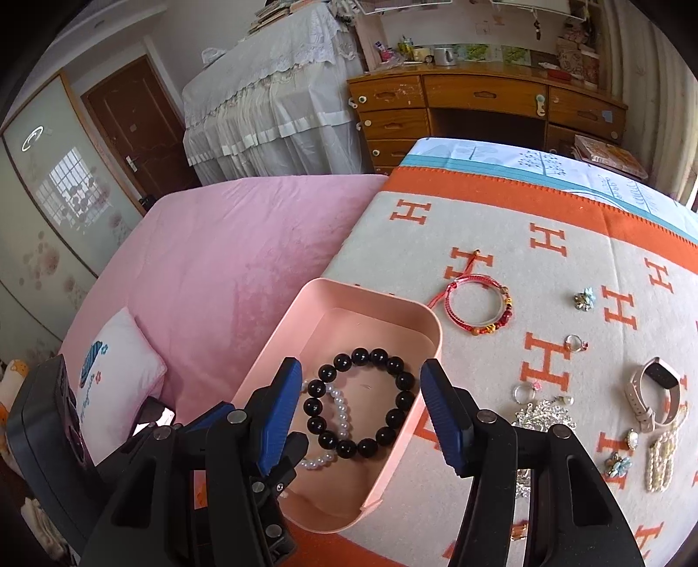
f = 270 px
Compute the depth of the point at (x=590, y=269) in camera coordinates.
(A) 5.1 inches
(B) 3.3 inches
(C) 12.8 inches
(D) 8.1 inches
(D)
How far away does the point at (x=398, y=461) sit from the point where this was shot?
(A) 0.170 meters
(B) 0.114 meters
(A)
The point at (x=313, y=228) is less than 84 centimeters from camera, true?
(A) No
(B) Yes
(B)
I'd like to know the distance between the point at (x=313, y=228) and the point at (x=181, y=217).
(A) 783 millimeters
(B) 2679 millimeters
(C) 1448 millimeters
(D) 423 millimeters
(A)
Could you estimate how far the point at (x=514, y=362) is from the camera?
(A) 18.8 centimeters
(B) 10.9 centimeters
(A)
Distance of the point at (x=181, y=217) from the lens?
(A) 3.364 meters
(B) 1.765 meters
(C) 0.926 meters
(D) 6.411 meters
(C)
